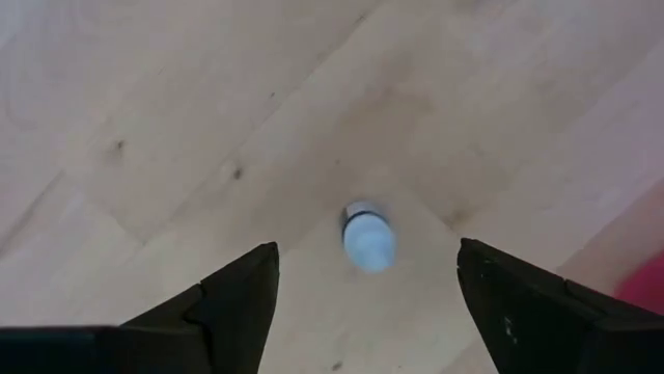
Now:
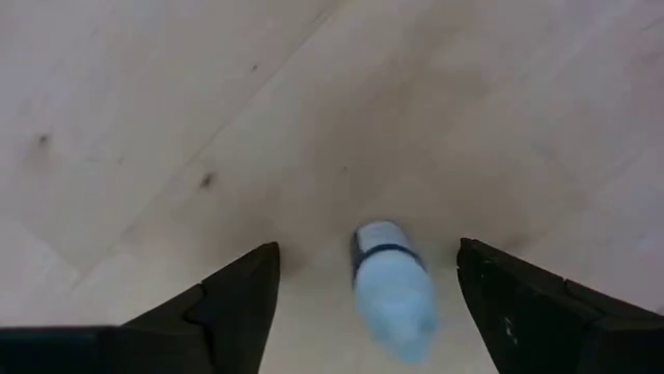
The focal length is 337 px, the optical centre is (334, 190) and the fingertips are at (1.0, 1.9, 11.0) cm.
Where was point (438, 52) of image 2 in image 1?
[400, 83]
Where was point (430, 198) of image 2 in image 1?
[397, 182]
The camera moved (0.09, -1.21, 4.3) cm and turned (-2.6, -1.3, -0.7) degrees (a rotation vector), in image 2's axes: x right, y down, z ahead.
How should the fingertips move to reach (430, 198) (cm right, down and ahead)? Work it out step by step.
In image 1: (397, 182)
Lens distortion: small
With the camera's turn undone = (397, 182) rotated by (2.6, 1.3, 0.7) degrees = (405, 167)
Parallax in y = 167 − 198 = -31 px
Pixels from centre = 167 − 190 = -23 px
Depth = (focal length × move down − pixels from centre × move ahead) / parallax = (337 × (-1.21) − (-23) × 4.3) / (-31) = (-407.77 − (-98.9)) / (-31) = -308.87 / (-31) = 10.0 cm
Right of the camera = (x − centre x) × depth / focal length = (430 − 334) × 10.0 / 337 = 2.8 cm
Down from the camera = (y − centre y) × depth / focal length = (198 − 190) × 10.0 / 337 = 0.2 cm
From the fingertips = (right, down, depth) − fingertips = (2.8, 0.2, 10.0) − (1.0, 1.9, 11.0) = (1.8, -1.7, -1.0) cm
Would closing now pinch that exact spot? no
